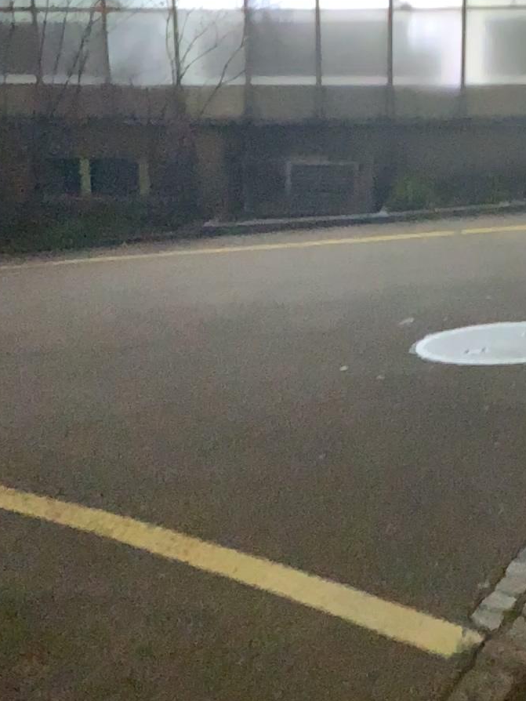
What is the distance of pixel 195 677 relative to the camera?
303cm

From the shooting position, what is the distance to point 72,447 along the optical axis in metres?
4.96

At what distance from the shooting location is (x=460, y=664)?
3.05 m

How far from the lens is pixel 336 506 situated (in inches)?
165

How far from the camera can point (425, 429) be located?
489 cm

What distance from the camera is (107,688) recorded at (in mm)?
2993
